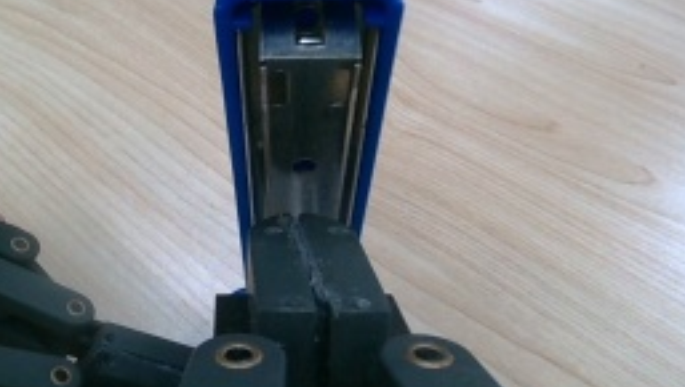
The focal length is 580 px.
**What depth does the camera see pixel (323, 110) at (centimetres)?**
9 cm.

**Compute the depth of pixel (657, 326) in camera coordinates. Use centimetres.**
21 cm.

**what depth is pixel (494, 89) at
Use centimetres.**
28 cm.

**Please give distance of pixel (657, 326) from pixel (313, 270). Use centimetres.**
17 cm.

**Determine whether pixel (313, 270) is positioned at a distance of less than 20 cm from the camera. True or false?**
True.

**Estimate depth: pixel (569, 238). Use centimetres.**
23 cm.

